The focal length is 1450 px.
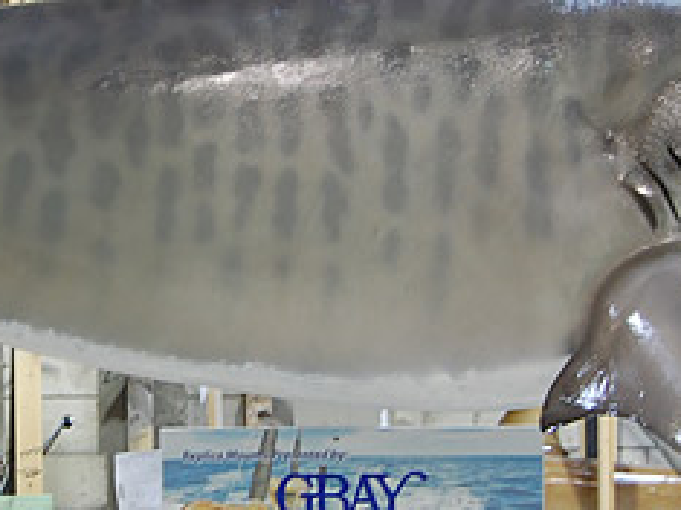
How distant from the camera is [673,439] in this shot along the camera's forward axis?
0.72 m

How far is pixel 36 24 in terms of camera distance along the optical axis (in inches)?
29.1

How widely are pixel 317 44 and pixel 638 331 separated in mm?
202

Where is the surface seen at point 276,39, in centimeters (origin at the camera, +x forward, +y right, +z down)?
(72, -3, -11)

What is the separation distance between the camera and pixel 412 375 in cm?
73

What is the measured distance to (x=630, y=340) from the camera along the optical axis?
0.69m

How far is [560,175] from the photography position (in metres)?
0.71

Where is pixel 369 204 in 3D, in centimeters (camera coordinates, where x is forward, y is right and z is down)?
(71, 1, -2)

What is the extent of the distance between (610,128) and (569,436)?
4.31 meters

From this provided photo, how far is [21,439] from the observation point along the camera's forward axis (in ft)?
14.8

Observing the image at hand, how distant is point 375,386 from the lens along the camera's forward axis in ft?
2.43

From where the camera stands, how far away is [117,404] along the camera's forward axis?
4765 millimetres

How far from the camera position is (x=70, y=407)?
15.6 feet

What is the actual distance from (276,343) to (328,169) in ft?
0.29

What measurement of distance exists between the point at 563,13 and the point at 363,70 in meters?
0.10

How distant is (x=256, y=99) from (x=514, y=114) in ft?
0.40

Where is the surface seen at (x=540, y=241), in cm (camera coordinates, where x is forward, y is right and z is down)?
(71, 9, -1)

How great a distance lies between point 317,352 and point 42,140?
17 cm
